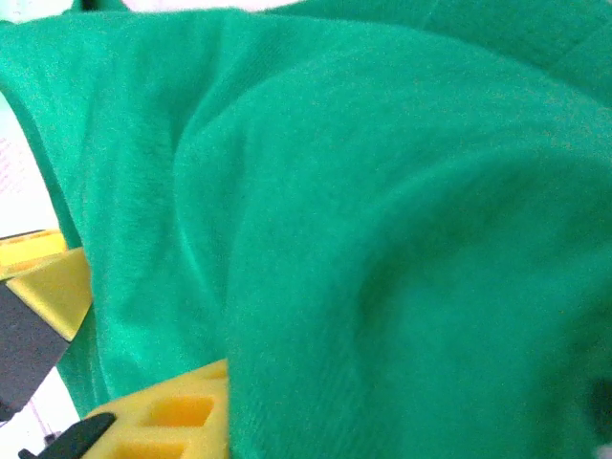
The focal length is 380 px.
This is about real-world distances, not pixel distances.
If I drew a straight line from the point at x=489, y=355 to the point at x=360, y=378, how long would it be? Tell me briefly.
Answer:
approx 2.1 cm
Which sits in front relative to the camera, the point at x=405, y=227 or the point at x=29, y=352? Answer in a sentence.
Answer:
The point at x=405, y=227 is closer.
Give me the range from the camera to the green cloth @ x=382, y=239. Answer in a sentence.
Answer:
The green cloth @ x=382, y=239 sits about 6.2 cm away.
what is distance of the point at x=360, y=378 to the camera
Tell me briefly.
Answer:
Close to 6.0 cm.
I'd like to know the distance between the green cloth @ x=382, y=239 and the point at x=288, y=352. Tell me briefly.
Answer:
roughly 2.4 cm
